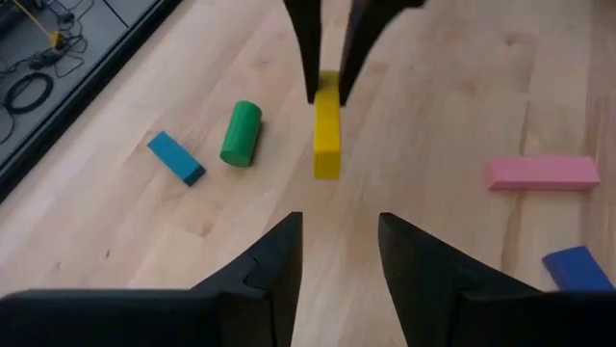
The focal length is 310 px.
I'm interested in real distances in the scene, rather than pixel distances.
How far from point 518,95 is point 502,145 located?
6.2 cm

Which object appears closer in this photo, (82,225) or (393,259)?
(393,259)

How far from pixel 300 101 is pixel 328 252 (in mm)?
169

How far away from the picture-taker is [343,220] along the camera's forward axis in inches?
10.62

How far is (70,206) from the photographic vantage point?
325 mm

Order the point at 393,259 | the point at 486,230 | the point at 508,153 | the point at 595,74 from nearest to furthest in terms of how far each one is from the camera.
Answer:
the point at 393,259
the point at 486,230
the point at 508,153
the point at 595,74

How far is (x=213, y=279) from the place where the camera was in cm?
6.4

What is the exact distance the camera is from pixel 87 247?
0.299 meters

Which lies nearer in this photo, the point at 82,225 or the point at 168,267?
the point at 168,267

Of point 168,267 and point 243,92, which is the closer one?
point 168,267

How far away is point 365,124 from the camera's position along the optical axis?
0.314 m

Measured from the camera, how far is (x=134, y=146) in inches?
13.84

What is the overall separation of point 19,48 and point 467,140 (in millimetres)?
3000

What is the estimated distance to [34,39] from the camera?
2194 millimetres

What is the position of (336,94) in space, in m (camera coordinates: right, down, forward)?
(0.016, -0.049, 0.189)

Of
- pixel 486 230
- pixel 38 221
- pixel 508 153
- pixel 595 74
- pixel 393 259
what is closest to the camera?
pixel 393 259

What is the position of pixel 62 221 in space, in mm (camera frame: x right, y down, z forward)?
(-256, 46, 318)

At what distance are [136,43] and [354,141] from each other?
35.2cm

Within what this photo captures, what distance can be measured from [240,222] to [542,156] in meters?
0.272

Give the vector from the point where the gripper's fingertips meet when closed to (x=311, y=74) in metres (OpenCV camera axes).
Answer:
(-0.010, -0.079, 0.074)

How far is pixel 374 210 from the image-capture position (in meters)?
0.269

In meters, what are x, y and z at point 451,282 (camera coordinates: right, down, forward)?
(0.028, 0.021, 0.060)

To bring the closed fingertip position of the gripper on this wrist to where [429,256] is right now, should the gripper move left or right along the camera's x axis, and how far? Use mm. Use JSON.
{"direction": "right", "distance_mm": 17}

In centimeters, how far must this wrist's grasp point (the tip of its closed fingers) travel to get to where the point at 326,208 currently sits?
16.8

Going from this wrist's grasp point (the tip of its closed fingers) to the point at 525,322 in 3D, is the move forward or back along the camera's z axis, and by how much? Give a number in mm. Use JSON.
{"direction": "back", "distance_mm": 68}

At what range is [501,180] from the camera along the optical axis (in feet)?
0.816

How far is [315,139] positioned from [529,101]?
25.0 cm
